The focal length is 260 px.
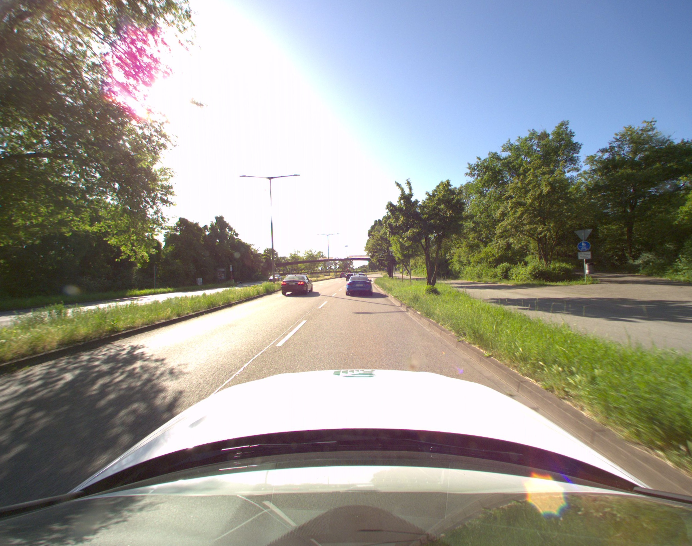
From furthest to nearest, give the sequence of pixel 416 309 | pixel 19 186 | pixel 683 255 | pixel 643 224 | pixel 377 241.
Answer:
pixel 377 241
pixel 643 224
pixel 683 255
pixel 416 309
pixel 19 186

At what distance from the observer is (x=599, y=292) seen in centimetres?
1146

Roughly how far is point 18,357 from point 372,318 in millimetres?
7911

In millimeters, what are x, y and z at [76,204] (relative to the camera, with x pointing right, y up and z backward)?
(-5644, 1353, -5321)

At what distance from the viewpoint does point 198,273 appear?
45.3 meters

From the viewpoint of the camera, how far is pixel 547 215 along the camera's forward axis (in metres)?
18.3

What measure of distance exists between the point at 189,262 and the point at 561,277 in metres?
49.4

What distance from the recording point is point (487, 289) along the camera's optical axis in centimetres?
1610

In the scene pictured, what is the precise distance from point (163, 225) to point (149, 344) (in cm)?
428

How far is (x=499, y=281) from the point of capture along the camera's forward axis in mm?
21775

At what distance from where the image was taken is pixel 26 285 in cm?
2232

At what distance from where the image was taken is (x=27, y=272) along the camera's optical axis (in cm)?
2081

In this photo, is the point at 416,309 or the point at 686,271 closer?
the point at 416,309

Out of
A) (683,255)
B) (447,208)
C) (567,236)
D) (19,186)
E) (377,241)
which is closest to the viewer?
(19,186)

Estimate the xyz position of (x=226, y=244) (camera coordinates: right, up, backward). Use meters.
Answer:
(-25.75, 5.61, -53.52)

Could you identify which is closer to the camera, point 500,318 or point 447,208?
point 500,318

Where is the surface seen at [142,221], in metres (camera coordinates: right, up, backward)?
(-5.97, 1.41, -7.40)

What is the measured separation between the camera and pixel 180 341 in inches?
241

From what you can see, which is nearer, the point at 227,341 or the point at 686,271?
the point at 227,341

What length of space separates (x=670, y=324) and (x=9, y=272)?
3961 centimetres

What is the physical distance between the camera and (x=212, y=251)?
169 feet

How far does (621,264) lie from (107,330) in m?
37.4

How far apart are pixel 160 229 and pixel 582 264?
39.8 m
